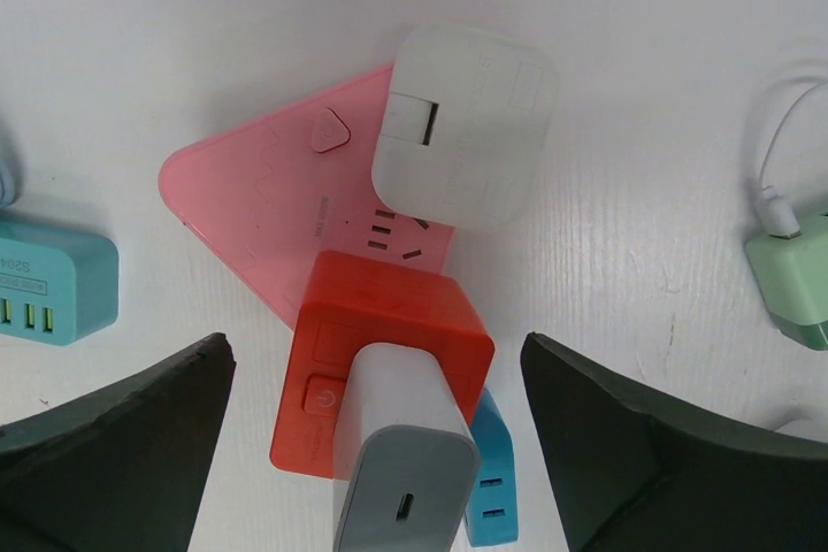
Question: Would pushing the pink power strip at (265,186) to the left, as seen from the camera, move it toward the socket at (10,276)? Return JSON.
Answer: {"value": "yes"}

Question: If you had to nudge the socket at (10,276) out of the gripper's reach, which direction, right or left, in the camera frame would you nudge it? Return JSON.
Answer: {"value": "left"}

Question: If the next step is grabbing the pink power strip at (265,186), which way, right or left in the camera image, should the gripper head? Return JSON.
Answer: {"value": "left"}

